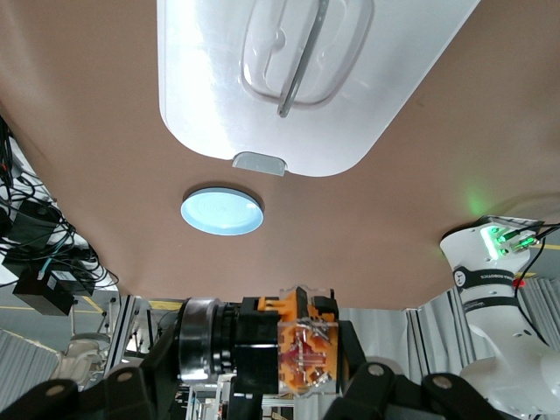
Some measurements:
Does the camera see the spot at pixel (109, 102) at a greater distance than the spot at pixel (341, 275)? No
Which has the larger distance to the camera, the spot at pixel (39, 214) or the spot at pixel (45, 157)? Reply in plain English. Between the spot at pixel (39, 214) and the spot at pixel (45, 157), the greater distance from the camera belongs to the spot at pixel (39, 214).
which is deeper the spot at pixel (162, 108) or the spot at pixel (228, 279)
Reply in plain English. In terms of distance to the camera, between the spot at pixel (162, 108) and the spot at pixel (228, 279) the larger belongs to the spot at pixel (228, 279).
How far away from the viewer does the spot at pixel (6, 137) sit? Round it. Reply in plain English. The spot at pixel (6, 137) lies at roughly 57 centimeters from the camera.
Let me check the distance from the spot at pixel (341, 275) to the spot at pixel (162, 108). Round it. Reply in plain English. The vector from the spot at pixel (341, 275) to the spot at pixel (162, 108) has a length of 87 centimeters.
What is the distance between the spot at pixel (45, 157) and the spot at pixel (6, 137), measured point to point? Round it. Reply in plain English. As the crow flies, the spot at pixel (45, 157) to the spot at pixel (6, 137) is 7 centimeters.
